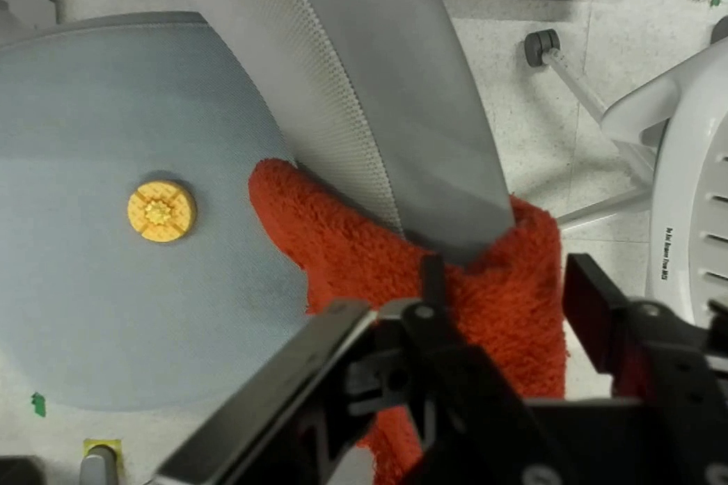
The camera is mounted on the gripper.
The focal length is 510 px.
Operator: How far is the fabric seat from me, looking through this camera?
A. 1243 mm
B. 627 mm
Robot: B
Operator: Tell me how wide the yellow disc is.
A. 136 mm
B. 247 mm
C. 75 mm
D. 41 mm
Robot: C
